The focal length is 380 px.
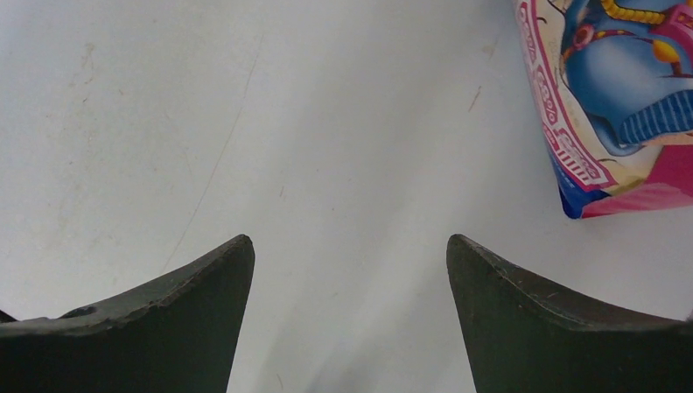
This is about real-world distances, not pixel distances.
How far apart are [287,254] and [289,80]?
0.532 feet

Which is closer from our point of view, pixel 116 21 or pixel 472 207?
pixel 472 207

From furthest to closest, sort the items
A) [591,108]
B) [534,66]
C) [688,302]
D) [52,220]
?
[52,220]
[688,302]
[534,66]
[591,108]

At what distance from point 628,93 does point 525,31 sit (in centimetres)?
10.6

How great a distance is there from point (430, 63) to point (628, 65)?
17.9 cm

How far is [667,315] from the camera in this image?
31.8 centimetres

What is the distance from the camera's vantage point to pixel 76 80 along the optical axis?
371 millimetres

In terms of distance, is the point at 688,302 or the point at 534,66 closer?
the point at 534,66

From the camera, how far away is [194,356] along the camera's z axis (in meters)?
0.10

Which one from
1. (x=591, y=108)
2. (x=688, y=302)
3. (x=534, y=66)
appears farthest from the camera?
(x=688, y=302)

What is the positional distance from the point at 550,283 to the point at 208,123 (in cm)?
33.4

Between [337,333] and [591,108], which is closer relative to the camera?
[591,108]

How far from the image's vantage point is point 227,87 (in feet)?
1.17

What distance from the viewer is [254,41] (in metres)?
0.36

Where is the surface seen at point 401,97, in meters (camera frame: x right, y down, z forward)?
(0.050, -0.090, 0.344)

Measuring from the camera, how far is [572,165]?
279 mm

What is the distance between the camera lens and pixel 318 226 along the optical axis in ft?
1.13

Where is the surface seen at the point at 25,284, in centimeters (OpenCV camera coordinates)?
(-31.4, 8.6, 36.7)

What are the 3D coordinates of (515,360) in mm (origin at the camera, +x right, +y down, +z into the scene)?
(40, 38, 87)

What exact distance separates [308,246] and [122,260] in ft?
0.59

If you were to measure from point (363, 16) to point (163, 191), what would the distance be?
0.25 m

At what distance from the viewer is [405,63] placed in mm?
345

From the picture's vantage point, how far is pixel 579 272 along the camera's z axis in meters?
0.33
